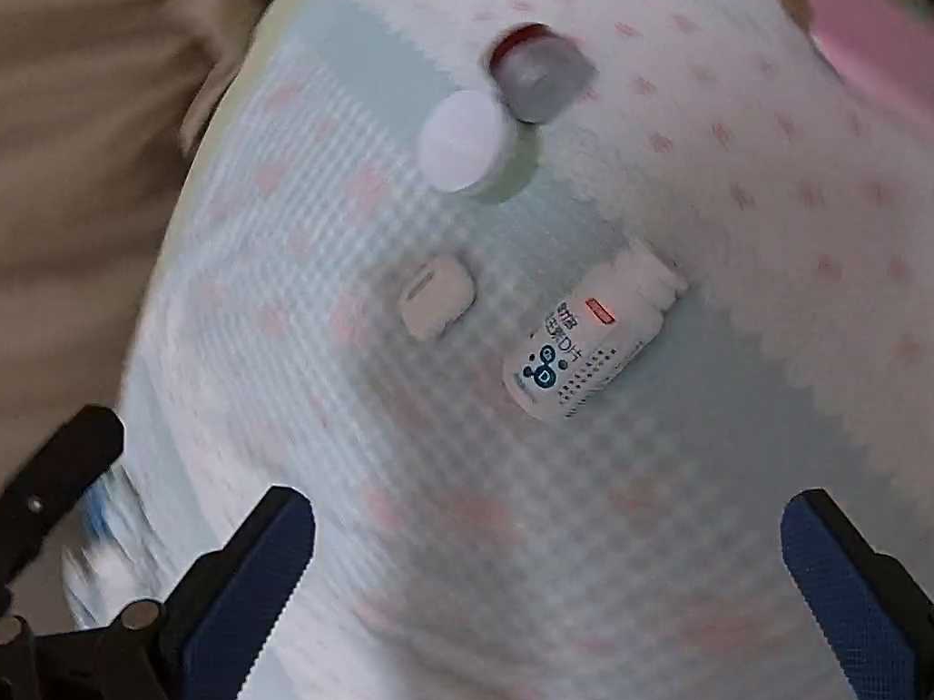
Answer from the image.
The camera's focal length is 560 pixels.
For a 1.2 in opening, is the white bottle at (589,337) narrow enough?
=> No
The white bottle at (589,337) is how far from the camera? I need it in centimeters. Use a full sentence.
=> The white bottle at (589,337) is at a depth of 28.4 cm.
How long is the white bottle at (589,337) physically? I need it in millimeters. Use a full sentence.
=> A ruler laid along the white bottle at (589,337) would read about 110 mm.
